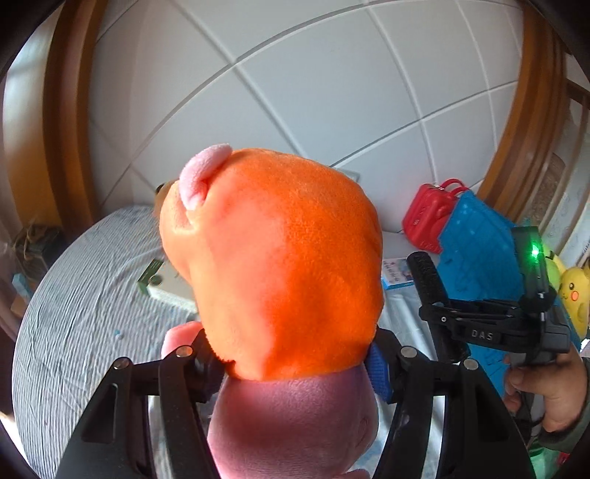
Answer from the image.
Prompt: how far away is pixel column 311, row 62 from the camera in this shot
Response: Approx. 455 mm

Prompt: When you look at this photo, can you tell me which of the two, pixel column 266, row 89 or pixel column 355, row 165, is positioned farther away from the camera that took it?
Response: Pixel column 355, row 165

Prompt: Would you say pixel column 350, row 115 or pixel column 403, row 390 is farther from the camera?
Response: Pixel column 350, row 115

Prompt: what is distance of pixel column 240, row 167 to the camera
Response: Approx. 90 mm

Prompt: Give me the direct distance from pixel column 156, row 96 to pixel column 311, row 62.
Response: Approx. 429 mm

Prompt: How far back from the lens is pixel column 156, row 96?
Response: Approx. 432 mm

